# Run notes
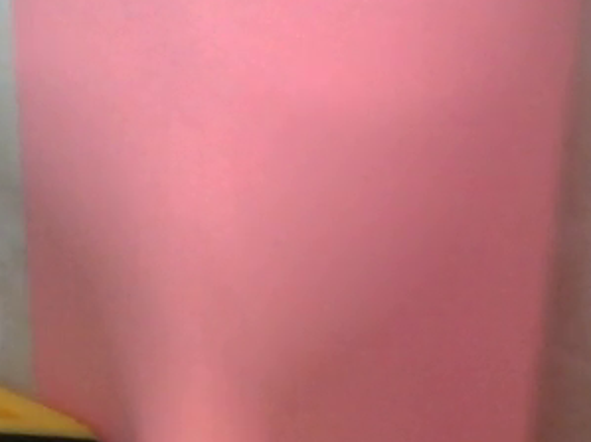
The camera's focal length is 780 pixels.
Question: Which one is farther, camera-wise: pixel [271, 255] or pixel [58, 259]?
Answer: pixel [58, 259]

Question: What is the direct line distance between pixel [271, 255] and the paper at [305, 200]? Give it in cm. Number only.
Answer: 0.9

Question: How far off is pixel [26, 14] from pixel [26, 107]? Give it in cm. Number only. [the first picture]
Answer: 1.3

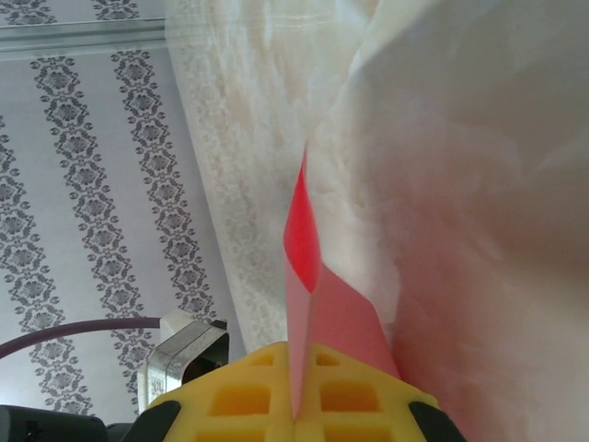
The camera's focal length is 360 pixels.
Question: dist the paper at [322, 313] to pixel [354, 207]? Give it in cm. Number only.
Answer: 5.6

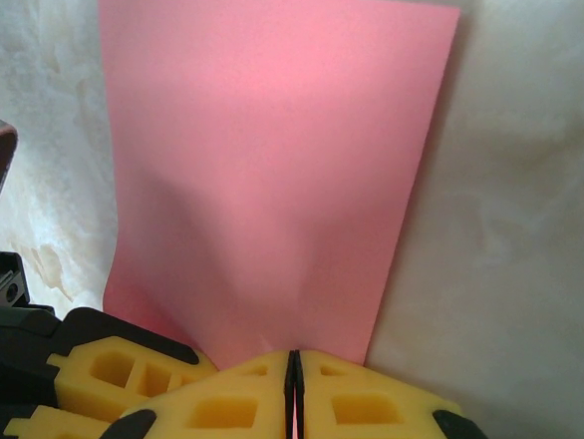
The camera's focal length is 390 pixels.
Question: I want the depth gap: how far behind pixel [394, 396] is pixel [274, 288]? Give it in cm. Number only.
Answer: 2.6

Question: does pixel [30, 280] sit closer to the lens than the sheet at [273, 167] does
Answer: nope

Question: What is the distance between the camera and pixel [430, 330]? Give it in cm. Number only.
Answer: 7.1

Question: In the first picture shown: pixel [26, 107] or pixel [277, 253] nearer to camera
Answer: pixel [277, 253]

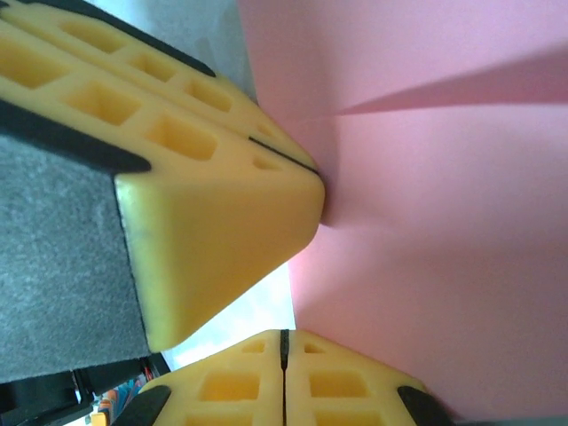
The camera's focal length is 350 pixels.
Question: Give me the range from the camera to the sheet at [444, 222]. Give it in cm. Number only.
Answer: 5.2

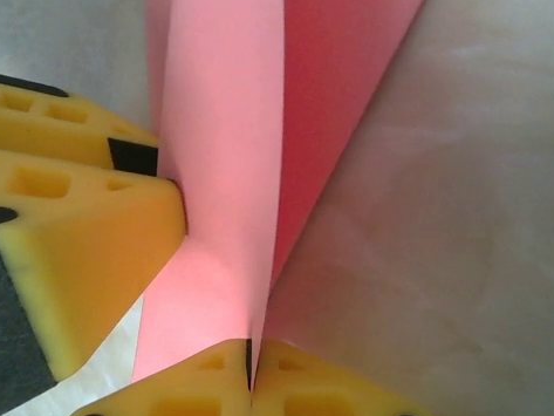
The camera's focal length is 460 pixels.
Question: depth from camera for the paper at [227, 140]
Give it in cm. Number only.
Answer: 8.9

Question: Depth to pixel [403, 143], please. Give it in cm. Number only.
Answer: 7.9

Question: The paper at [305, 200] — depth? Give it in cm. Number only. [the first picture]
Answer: 10.3

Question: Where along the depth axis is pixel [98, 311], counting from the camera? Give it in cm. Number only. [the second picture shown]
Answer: 68.6

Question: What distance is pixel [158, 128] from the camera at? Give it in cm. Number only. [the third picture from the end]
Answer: 10.6

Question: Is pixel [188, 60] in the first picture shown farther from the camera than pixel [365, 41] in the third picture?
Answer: yep

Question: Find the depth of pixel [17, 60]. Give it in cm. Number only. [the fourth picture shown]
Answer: 5.0

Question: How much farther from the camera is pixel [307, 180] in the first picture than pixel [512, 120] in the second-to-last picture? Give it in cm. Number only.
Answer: 6.2

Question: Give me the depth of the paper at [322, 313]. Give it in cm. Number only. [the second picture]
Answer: 14.2

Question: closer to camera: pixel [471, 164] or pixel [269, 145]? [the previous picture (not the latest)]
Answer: pixel [471, 164]

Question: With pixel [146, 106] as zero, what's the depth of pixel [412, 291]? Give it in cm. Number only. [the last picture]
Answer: -3.7

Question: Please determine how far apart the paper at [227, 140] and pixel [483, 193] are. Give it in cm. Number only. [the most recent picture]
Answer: 4.6

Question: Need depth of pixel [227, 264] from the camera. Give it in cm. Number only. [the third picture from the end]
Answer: 10.2

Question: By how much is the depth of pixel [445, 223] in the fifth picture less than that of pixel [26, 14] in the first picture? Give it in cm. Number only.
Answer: 5.1

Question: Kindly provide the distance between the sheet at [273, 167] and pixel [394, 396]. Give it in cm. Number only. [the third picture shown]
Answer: 5.0

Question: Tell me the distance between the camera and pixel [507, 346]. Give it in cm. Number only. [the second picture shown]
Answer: 10.8

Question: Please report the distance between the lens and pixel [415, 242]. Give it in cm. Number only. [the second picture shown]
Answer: 13.7

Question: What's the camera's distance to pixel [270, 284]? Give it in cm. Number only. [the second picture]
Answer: 38.3

